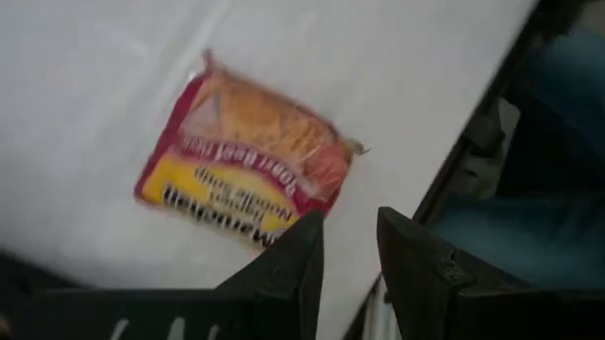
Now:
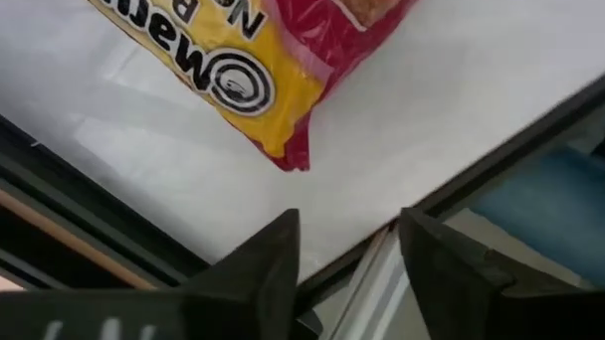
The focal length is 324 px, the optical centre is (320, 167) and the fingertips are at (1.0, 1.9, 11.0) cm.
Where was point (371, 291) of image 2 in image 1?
[376, 336]
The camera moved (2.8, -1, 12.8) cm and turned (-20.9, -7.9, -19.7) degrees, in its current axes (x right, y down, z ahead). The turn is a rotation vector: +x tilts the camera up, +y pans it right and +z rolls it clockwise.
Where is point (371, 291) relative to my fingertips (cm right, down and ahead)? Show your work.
Same point in image 1: (376, 336)
Lens distortion: small
With the camera's turn undone = (376, 336) rotated by (20.9, 7.9, 19.7) degrees = (377, 224)
Parallax in y = 224 − 291 = -67 px
Pixels from centre = 224 − 167 = 57 px
Depth = (focal length × move down − pixels from centre × move ahead) / parallax = (324 × (-1) − 57 × 12.8) / (-67) = (-324 − 729.6) / (-67) = -1053.6 / (-67) = 15.7 cm
Right of the camera = (x − centre x) × depth / focal length = (371 − 320) × 15.7 / 324 = 2.5 cm
Down from the camera = (y − centre y) × depth / focal length = (291 − 167) × 15.7 / 324 = 6.0 cm
Offset = (right, down, depth) − fingertips = (2.5, 6.0, 15.7) − (1.0, 1.9, 11.0) = (1.5, 4.1, 4.7) cm
If I closed now, would that point be between the fingertips? no
